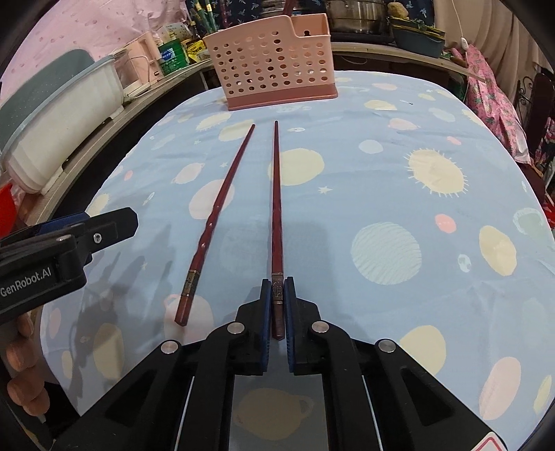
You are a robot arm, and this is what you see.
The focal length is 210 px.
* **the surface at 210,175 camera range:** 8.3 inches
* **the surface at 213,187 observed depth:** 7.8 inches
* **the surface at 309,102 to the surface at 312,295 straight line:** 10.7 inches
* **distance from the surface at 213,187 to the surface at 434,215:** 7.7 inches
